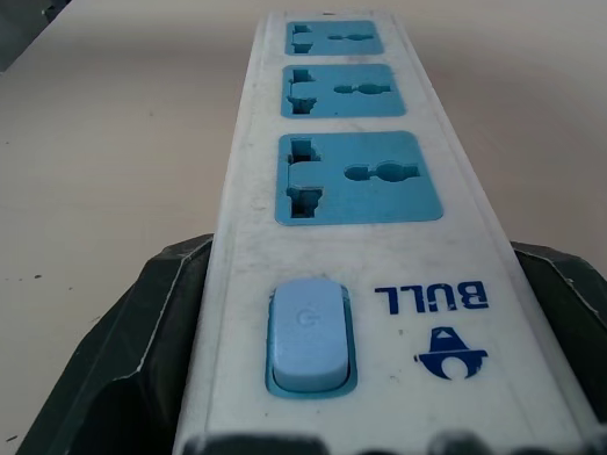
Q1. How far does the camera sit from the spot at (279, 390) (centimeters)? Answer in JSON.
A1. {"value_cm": 6}

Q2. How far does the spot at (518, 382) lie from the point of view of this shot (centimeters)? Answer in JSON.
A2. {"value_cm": 6}

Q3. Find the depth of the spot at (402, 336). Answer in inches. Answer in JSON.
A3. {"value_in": 3}

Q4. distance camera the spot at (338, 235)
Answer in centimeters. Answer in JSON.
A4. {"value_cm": 8}

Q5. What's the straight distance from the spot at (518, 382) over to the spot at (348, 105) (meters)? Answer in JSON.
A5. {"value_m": 0.08}

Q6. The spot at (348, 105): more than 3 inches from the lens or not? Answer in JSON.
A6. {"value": true}

